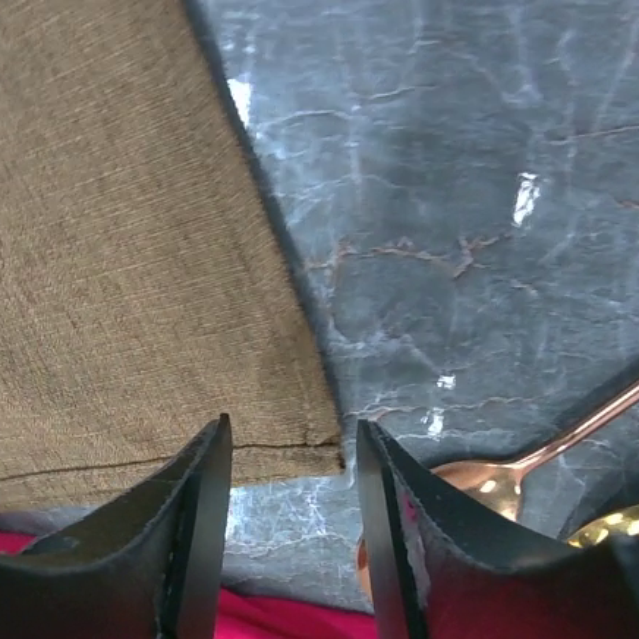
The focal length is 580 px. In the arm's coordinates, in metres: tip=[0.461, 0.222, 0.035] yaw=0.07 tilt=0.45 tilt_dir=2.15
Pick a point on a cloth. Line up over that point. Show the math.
Cloth: at (63, 289)
Where the gripper would land: (307, 397)
Error right in the image ≈ -0.072 m
Error up in the image ≈ 0.027 m
Image right, in the arm's axes = (cos(yaw), sin(yaw)) = (cos(0.07), sin(0.07)) = (0.998, 0.070)
Image up, in the arm's axes = (-sin(yaw), cos(yaw)) = (-0.070, 0.998)
Move = error right * image right + error up * image up = -0.072 * (0.998, 0.070) + 0.027 * (-0.070, 0.998) = (-0.074, 0.022) m
Goal = tip + move = (0.461, 0.222) + (-0.074, 0.022) = (0.387, 0.244) m
Length of the move = sqrt((-0.074)^2 + 0.022^2) = 0.077 m
Lined up before the move (within 0.02 m)? 0.077 >= 0.02, so no
